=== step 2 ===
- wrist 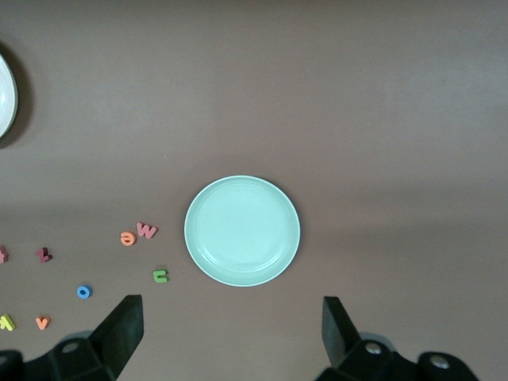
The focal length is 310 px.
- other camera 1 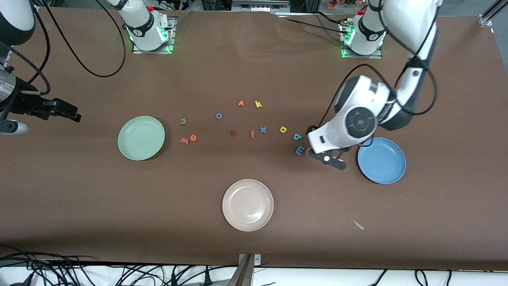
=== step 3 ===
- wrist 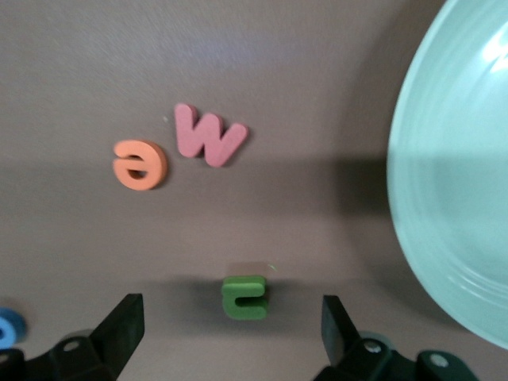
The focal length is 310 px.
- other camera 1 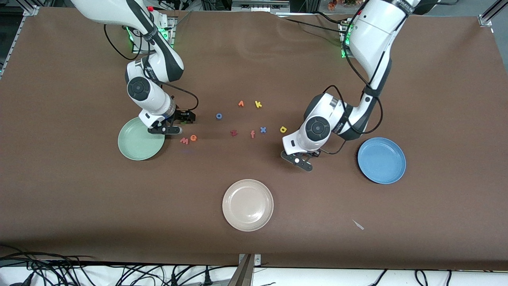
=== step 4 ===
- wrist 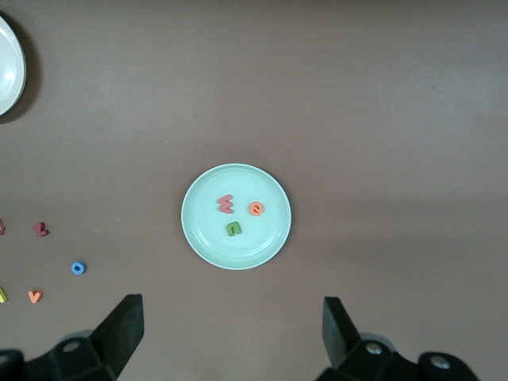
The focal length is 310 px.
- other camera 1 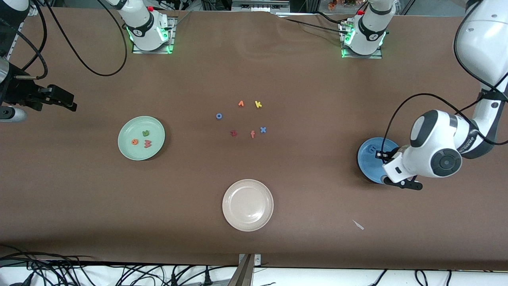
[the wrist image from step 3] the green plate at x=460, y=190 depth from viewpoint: 14.6 centimeters
